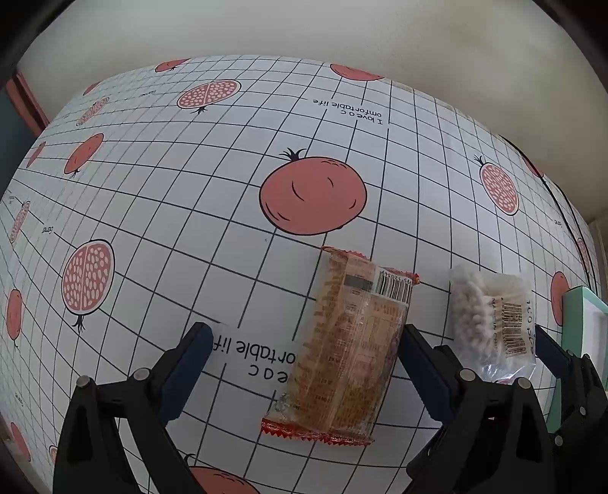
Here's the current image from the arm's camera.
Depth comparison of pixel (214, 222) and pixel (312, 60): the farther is pixel (312, 60).
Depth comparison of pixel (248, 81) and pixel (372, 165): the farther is pixel (248, 81).
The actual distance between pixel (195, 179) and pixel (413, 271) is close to 0.16 m.
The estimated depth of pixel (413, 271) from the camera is 0.13 m.
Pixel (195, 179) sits 0.15 m from the camera.
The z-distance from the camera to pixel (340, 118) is 0.18 m.
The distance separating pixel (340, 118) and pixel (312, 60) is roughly 0.14 m.
